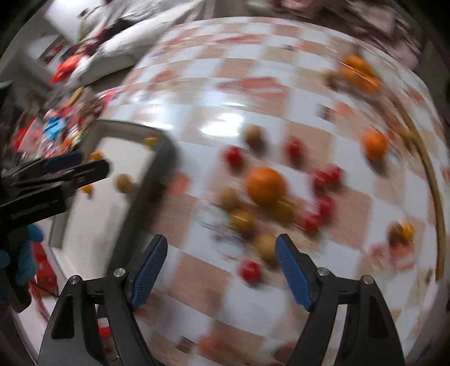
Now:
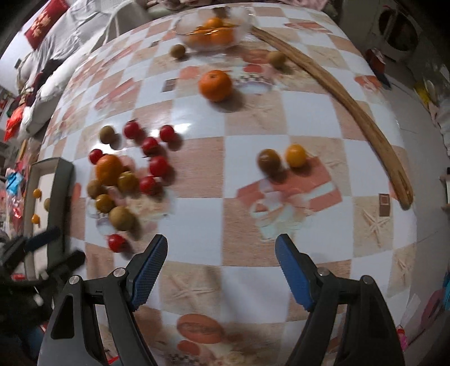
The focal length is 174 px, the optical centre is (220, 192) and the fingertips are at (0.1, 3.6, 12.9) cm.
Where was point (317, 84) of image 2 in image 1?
[424, 170]
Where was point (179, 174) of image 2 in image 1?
[336, 219]
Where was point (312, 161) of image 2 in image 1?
[410, 237]
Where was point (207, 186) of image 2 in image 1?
[354, 237]
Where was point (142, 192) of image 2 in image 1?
[295, 224]
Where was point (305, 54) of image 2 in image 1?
[421, 137]
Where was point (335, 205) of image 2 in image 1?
[410, 271]
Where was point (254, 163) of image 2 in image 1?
[384, 229]
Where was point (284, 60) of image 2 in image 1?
[411, 139]
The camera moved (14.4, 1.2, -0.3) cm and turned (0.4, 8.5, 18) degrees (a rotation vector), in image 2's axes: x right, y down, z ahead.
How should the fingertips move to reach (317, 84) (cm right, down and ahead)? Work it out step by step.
Same point in image 1: (424, 170)
Lens distortion: too large to triangulate
Estimated depth ≈ 16.4 cm
Right of the camera ≈ 12.4 cm
Down from the camera ≈ -13.8 cm
From the fingertips = (right, down, depth) − fingertips = (12.4, -13.8, 16.4) − (0.1, 3.6, 12.9) = (12.3, -17.4, 3.5) cm
Is that point where the fingertips would close? no
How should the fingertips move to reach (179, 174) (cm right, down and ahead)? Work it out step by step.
Same point in image 1: (336, 219)
Lens distortion: too large to triangulate
Estimated depth ≈ 17.2 cm
Right of the camera = (x − centre x) × depth / focal length = (179 − 220) × 17.2 / 174 = -4.1 cm
Down from the camera = (y − centre y) × depth / focal length = (174 − 192) × 17.2 / 174 = -1.8 cm
From the fingertips = (right, down, depth) − fingertips = (-4.1, -1.8, 17.2) − (0.1, 3.6, 12.9) = (-4.2, -5.4, 4.3) cm
Is that point where the fingertips would close? no
